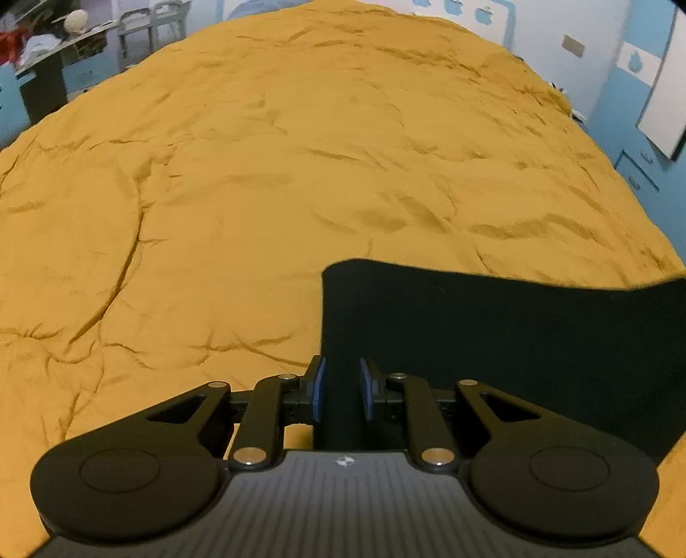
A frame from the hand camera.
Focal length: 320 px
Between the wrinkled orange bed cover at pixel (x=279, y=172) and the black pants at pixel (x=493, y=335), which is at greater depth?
The wrinkled orange bed cover.
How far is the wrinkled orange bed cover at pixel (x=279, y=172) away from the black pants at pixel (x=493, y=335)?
27.5 centimetres.
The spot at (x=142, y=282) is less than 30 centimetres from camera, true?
Yes.
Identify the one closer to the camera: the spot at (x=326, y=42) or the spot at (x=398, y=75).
The spot at (x=398, y=75).
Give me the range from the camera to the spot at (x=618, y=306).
23.9 centimetres.
